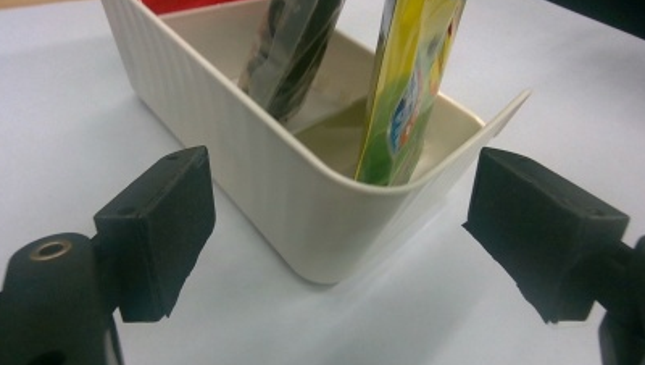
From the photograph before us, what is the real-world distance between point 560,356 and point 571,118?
0.244 metres

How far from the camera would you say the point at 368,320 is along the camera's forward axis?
0.556 ft

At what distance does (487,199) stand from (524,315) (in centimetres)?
12.6

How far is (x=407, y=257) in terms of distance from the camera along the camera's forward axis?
7.77 inches

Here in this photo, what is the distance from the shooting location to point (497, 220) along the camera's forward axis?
0.304 feet

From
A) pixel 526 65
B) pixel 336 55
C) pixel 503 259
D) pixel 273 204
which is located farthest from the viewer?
pixel 526 65

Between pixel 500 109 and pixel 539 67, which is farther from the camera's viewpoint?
pixel 539 67

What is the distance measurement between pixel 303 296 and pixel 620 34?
61.6 centimetres

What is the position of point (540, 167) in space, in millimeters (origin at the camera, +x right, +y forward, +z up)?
(56, 89, 4)

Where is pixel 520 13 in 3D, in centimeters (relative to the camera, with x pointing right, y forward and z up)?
(28.8, 51.0, 24.6)

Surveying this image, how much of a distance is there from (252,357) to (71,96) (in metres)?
0.223

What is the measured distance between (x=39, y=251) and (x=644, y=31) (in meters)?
0.762

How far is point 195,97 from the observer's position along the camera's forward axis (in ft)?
0.523

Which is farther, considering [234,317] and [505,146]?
[505,146]

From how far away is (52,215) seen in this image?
18.2cm

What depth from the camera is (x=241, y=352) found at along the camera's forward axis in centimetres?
15.1

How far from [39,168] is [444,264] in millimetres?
240

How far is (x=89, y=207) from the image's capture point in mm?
189

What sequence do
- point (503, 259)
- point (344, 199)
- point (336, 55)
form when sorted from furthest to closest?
point (336, 55) → point (344, 199) → point (503, 259)

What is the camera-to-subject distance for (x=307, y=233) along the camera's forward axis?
0.465ft

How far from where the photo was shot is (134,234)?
0.068 metres

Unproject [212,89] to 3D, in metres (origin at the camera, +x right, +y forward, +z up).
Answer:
(-0.044, 0.140, 0.037)
